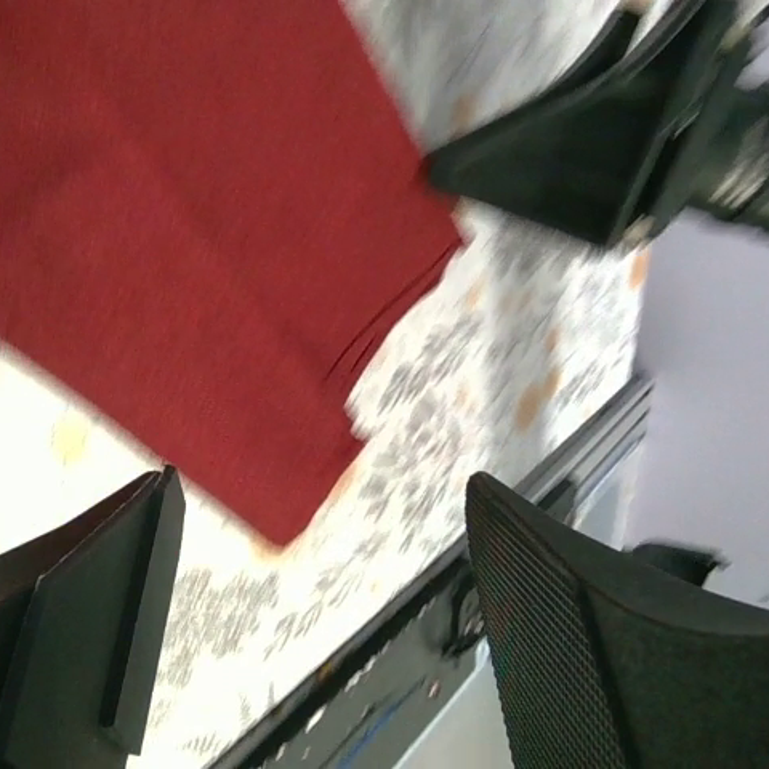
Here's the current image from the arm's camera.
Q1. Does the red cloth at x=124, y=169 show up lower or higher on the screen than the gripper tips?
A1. Higher.

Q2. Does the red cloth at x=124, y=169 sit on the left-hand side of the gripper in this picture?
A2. Yes.

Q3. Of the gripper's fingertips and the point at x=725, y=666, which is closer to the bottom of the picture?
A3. The point at x=725, y=666.

